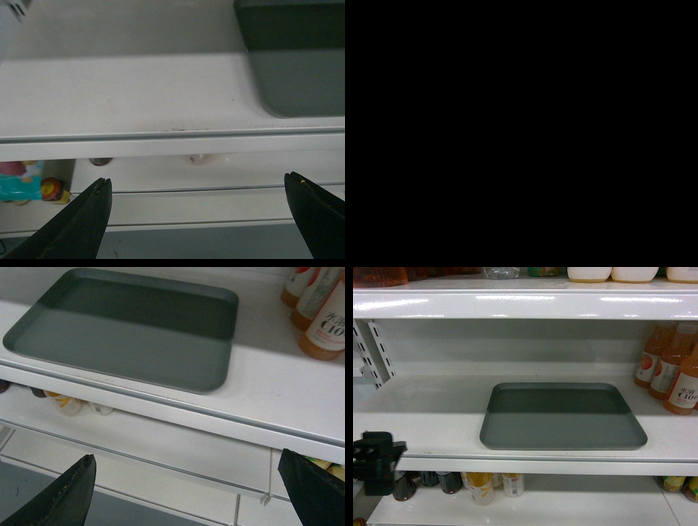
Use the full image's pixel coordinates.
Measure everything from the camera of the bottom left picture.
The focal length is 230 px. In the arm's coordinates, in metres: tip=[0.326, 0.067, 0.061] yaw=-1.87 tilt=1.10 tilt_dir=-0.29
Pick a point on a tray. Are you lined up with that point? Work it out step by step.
Tray: pixel (128, 330)
Where the gripper would land if lowered straight down: (176, 513)
Offset right in the image: about -0.078 m
Offset up in the image: about 0.279 m
Image right, in the arm's axes = (cos(yaw), sin(yaw)) = (cos(-1.87), sin(-1.87)) = (-0.295, -0.956)
Image up, in the arm's axes = (-sin(yaw), cos(yaw)) = (0.956, -0.295)
Move = offset right * image right + offset up * image up = -0.078 * (-0.295, -0.956) + 0.279 * (0.956, -0.295) = (0.290, -0.008) m
Goal = tip + move = (0.326, 0.067) + (0.290, -0.008) = (0.616, 0.059) m
Distance to move = sqrt(0.290^2 + (-0.008)^2) = 0.290 m
Lined up (within 0.02 m)? 0.290 >= 0.02, so no
